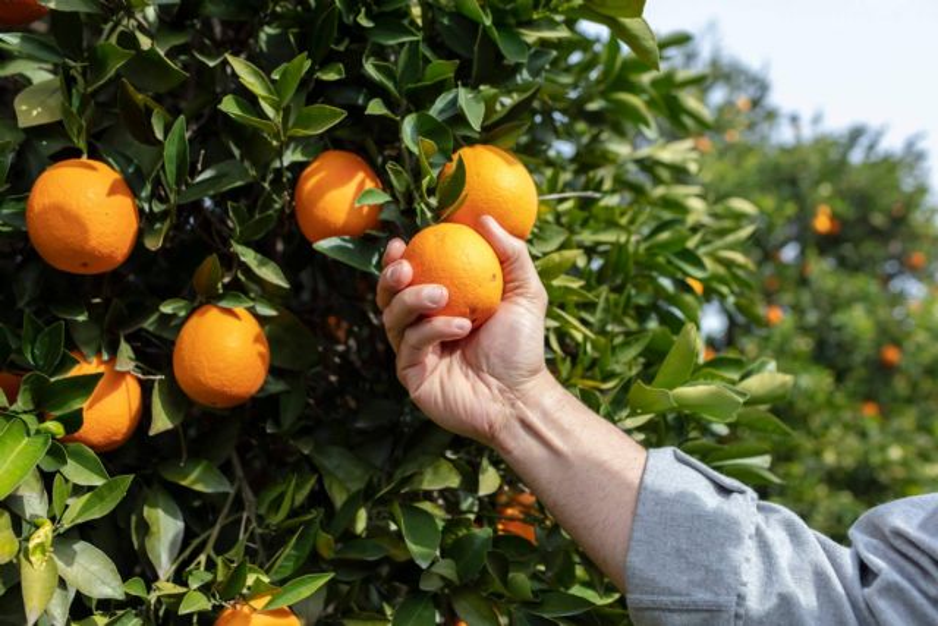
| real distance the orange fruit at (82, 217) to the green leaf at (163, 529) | 23.3 centimeters |
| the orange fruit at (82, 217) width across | 7.7 centimeters |
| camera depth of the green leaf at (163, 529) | 104.1 centimeters |
